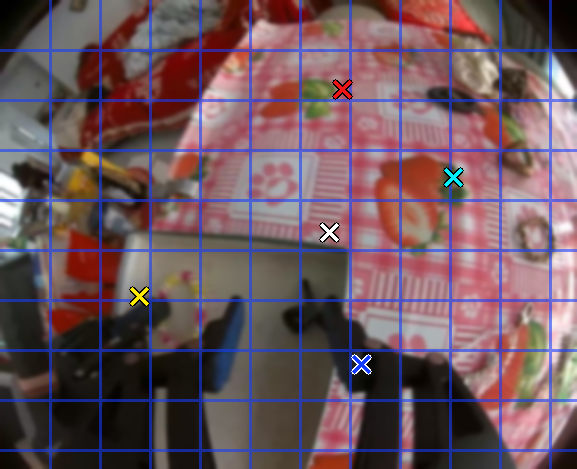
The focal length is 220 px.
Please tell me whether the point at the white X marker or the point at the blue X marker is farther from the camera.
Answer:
the point at the white X marker
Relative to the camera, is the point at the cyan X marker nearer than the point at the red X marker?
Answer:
yes
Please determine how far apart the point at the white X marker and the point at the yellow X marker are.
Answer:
20.4 cm
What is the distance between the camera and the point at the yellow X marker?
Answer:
19.9 cm
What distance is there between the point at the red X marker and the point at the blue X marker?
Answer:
25.5 cm
